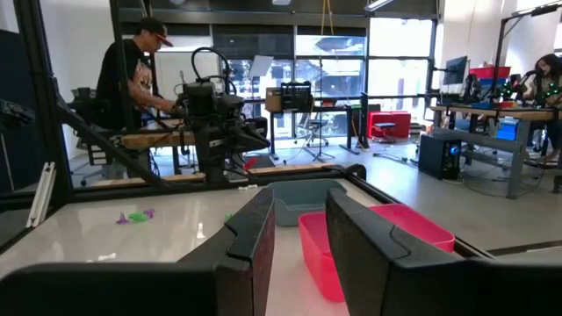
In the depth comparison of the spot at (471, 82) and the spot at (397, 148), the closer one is the spot at (471, 82).
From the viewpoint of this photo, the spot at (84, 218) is 57 cm away.
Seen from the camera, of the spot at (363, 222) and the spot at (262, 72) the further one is the spot at (262, 72).
